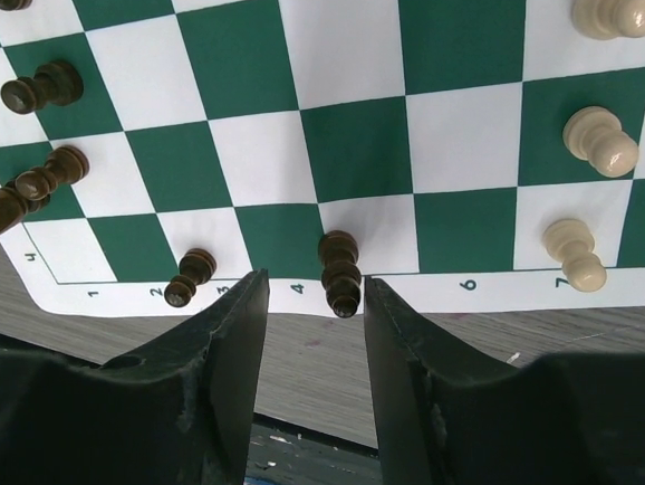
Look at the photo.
The distance between the lens and the surface at 165,29 is 14.8cm.
The picture puts the surface at 600,105 at a depth of 13.7cm.
The depth offset of the surface at 533,230 relative to the surface at 531,50 is 3.2cm.
The z-distance from the camera to the surface at 222,16 is 14.2cm.
From where the picture was taken, the surface at 379,371 is about 10.8cm away.
The depth of the surface at 71,168 is 17.7cm.
The estimated distance from the surface at 379,371 to the surface at 531,50 is 10.7cm.
